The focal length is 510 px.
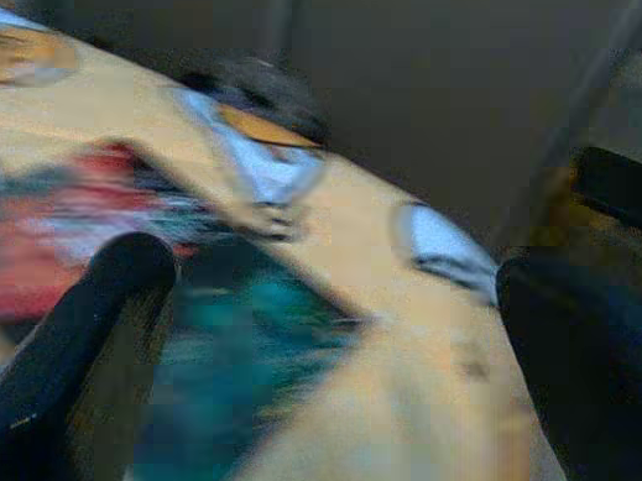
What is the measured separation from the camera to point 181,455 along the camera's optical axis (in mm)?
199

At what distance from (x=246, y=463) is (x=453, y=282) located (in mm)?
185

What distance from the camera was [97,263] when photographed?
0.270ft

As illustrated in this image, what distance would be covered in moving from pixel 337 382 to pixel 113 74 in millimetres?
328

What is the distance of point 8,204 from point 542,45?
36.35 inches

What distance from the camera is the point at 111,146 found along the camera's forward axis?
1.067 ft

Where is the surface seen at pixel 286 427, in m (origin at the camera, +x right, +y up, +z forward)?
(-0.015, -0.081, 0.222)

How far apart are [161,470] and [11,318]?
0.10m

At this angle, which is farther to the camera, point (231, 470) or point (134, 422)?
point (231, 470)

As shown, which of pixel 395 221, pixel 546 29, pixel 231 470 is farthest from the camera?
pixel 546 29

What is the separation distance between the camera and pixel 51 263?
0.25 m

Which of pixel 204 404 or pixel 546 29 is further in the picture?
pixel 546 29

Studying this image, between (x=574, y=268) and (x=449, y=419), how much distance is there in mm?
200

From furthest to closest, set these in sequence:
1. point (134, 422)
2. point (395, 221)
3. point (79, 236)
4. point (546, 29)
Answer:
point (546, 29) > point (395, 221) > point (79, 236) > point (134, 422)

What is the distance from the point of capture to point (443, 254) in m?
0.35

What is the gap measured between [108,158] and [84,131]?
0.140 ft

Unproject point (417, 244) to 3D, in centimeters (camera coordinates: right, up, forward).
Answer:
(6.5, -0.2, 34.8)

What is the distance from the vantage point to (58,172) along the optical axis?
0.30 metres

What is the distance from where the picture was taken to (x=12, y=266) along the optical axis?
0.787 ft

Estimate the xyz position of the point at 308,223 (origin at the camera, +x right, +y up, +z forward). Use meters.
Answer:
(-0.008, 0.011, 0.332)

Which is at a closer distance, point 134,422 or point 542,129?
point 134,422

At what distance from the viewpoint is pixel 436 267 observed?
0.34m

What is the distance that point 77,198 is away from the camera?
28.3 centimetres
